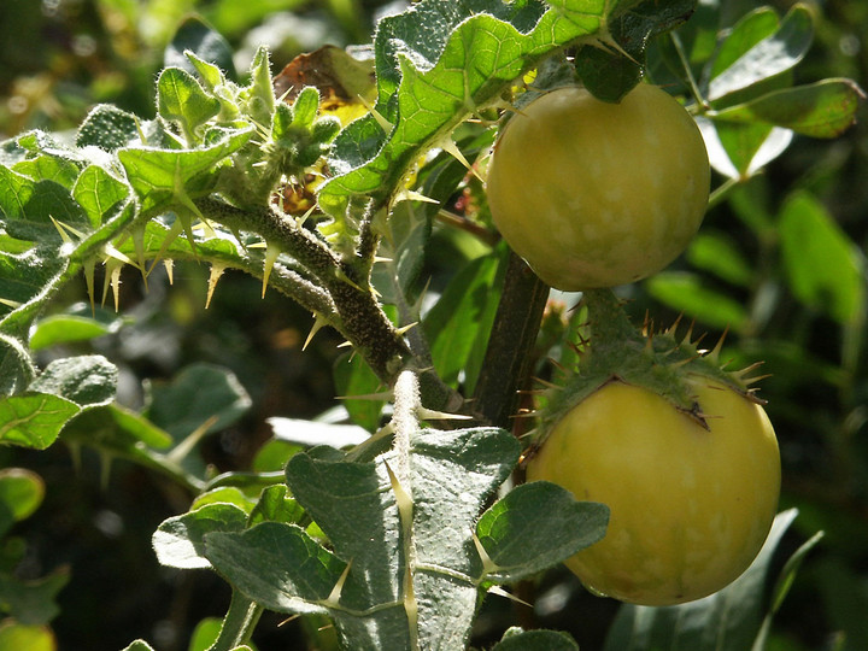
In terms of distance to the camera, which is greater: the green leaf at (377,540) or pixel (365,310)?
pixel (365,310)
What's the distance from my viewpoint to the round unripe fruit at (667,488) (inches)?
6.3 in
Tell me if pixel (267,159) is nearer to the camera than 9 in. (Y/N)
Y
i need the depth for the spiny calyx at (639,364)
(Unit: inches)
6.8 in
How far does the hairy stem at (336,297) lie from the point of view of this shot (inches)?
6.7 in
